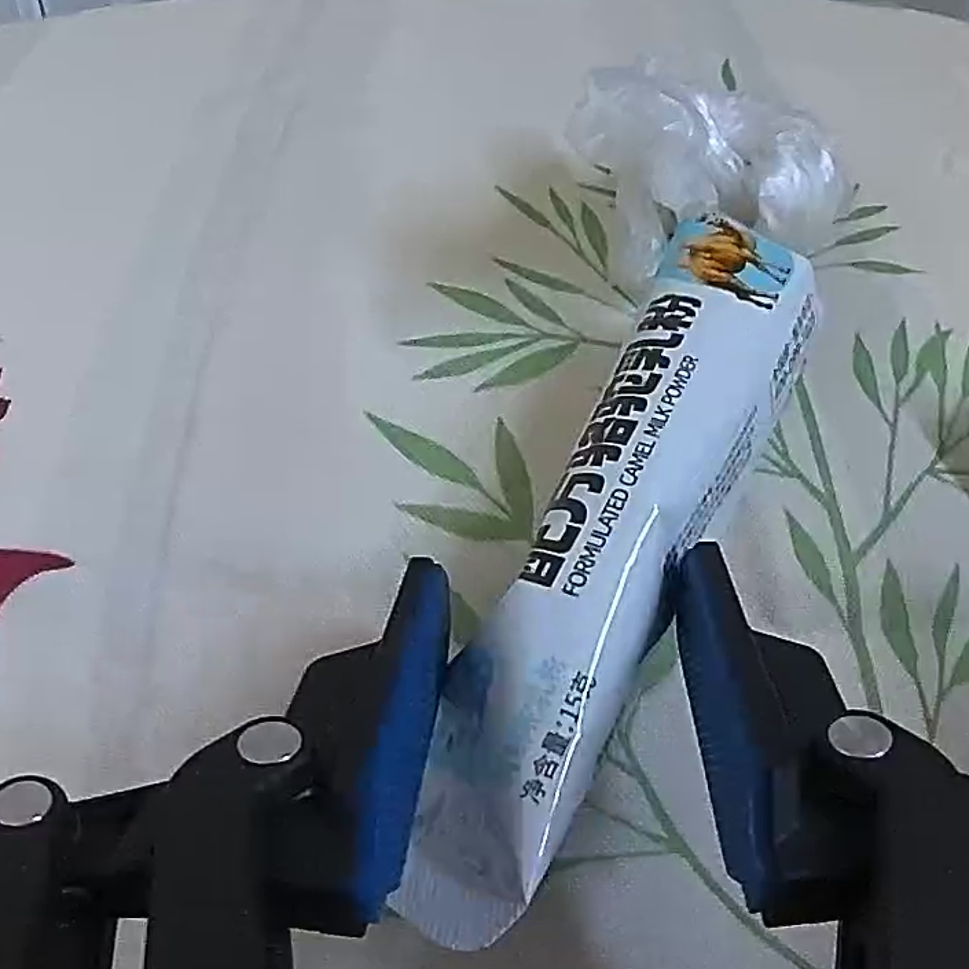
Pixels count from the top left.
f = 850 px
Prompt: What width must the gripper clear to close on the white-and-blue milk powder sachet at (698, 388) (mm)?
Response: It measures about 21 mm.

